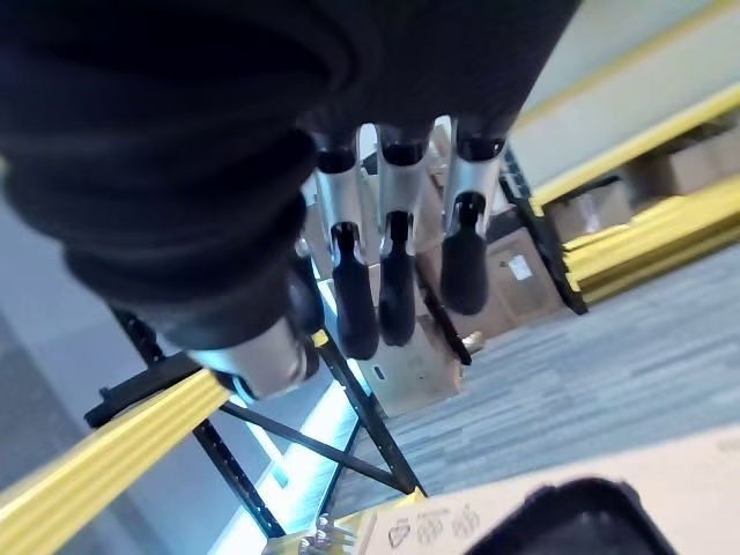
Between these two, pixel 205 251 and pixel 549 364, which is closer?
pixel 205 251

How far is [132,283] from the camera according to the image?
0.06 metres

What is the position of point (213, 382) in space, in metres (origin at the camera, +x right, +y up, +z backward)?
(-0.175, -0.109, -0.457)

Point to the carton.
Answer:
(463, 522)

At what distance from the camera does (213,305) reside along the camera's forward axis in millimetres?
67

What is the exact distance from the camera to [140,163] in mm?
50

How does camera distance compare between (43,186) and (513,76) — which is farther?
(513,76)

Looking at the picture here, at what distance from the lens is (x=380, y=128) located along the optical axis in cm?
11.7

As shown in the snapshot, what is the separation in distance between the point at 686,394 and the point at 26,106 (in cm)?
136.8

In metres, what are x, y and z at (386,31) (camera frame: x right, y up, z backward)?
(0.006, 0.045, -0.062)

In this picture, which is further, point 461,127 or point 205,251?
point 461,127

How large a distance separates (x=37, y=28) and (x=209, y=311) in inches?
1.75

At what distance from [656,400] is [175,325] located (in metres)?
1.32

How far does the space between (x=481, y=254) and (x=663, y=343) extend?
1.44 m

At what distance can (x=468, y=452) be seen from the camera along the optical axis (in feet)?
3.75

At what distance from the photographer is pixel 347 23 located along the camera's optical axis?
0.182 ft

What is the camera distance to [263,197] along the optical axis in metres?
0.06

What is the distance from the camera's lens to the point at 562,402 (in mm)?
1165
